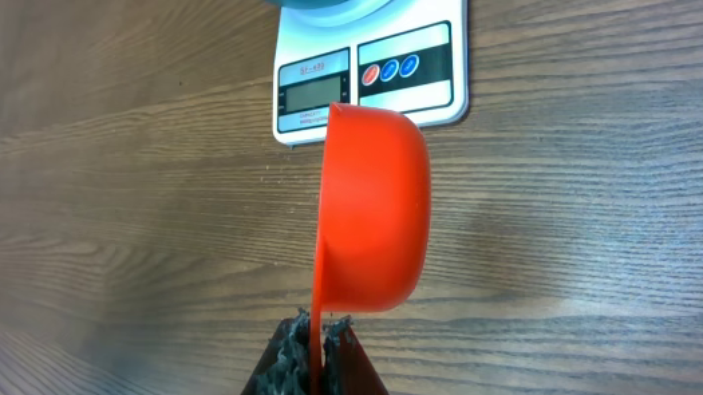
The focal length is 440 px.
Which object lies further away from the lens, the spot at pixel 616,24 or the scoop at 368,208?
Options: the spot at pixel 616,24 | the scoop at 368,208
the spot at pixel 616,24
